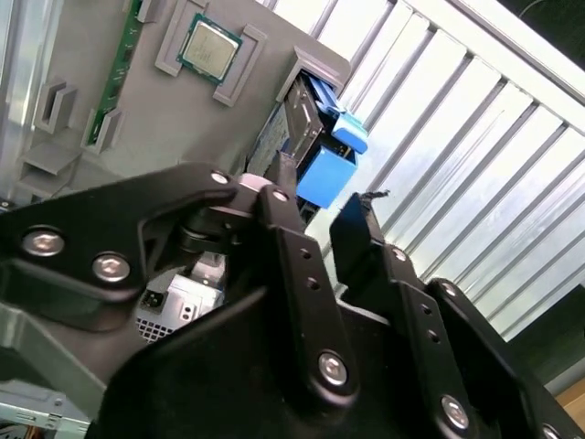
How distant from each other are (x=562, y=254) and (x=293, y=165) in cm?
40.2

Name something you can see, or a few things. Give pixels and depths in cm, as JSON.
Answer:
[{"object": "disk", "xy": [306, 128], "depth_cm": 17.7}]

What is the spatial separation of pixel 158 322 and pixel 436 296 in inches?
11.72

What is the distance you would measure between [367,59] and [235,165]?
14.3 centimetres

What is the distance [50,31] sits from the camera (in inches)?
10.63

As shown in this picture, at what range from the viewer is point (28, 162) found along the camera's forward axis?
0.28 meters

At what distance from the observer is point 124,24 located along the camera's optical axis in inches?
10.41

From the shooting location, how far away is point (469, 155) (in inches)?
13.34

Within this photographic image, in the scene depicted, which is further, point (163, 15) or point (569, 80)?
point (569, 80)

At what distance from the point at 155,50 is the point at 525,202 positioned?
37.3cm

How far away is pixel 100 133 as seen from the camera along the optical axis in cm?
28.2

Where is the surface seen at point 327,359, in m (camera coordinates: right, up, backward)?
(0.007, -0.026, -0.065)

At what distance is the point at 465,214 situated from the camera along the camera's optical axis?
37.2cm

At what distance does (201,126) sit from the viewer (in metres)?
0.31

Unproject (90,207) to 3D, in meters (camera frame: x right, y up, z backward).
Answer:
(-0.043, 0.002, -0.076)

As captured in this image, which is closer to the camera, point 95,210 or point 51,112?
point 95,210

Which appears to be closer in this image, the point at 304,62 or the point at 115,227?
the point at 115,227

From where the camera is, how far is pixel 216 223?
0.356 ft
